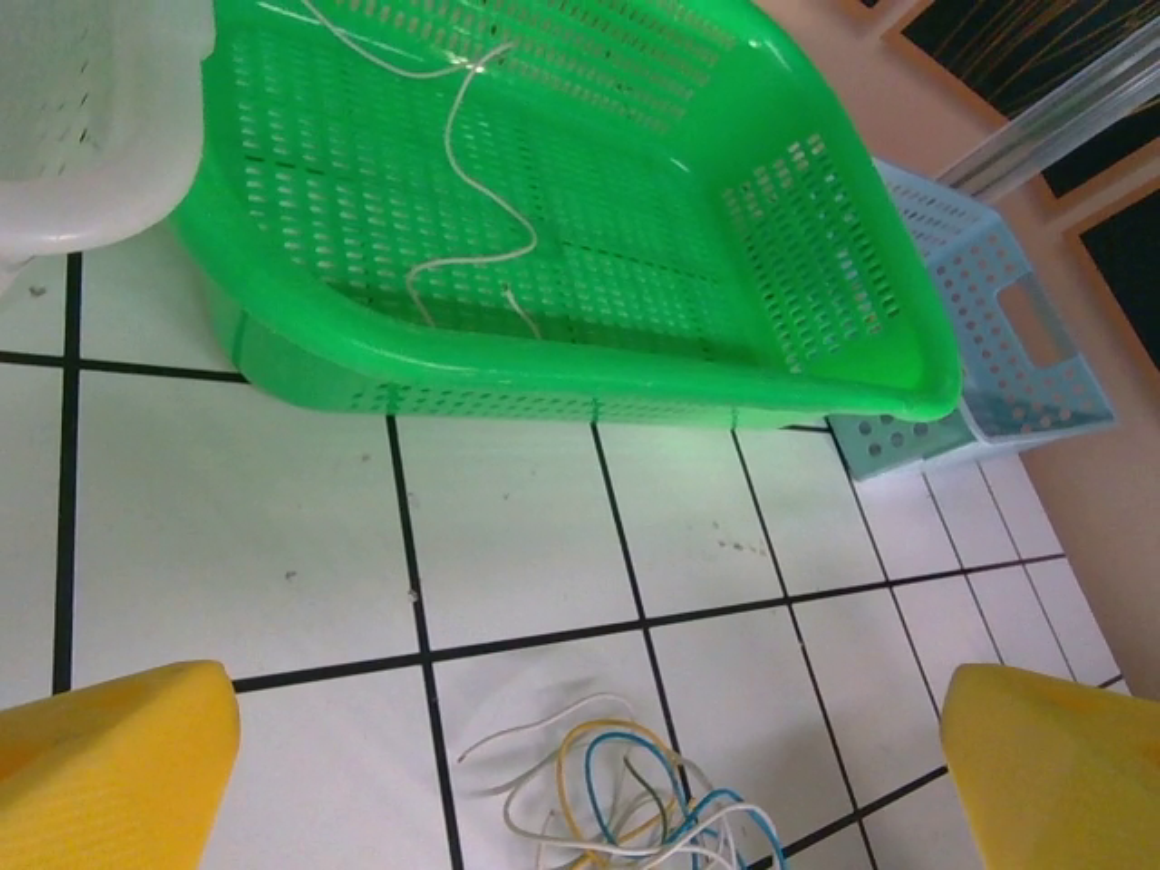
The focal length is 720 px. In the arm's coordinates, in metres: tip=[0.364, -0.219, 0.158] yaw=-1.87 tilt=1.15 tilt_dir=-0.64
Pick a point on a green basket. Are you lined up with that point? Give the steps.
Green basket: at (722, 272)
Going straight down, the gripper lands at: (261, 800)
Gap right in the picture ≈ 0.204 m
Gap up in the picture ≈ 0.309 m
Picture right, in the arm's axes = (cos(yaw), sin(yaw)) = (cos(-1.87), sin(-1.87)) = (-0.295, -0.956)
Picture up, in the arm's axes = (-sin(yaw), cos(yaw)) = (0.956, -0.295)
Move = gap right × picture right + gap up × picture up = 0.204 × (-0.295, -0.956) + 0.309 × (0.956, -0.295) = (0.235, -0.286) m
New position = tip + move = (0.364, -0.219) + (0.235, -0.286) = (0.599, -0.505) m
Length of the move = √(0.235² + (-0.286)²) = 0.370 m
Lined up (within 0.02 m)? 0.370 ≥ 0.02, so no
